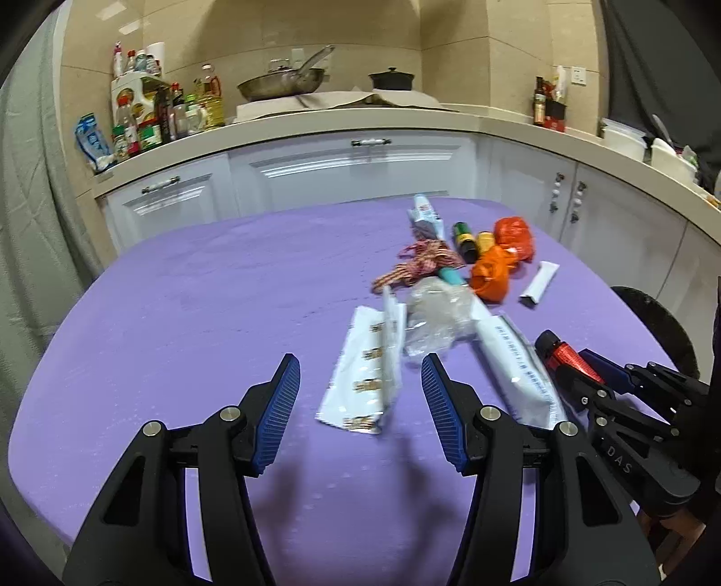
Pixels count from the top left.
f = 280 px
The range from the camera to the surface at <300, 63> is 85.3 cm.
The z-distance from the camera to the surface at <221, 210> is 67.1 cm.
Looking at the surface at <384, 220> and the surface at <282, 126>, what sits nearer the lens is the surface at <384, 220>.
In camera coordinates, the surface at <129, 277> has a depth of 32.2 cm.
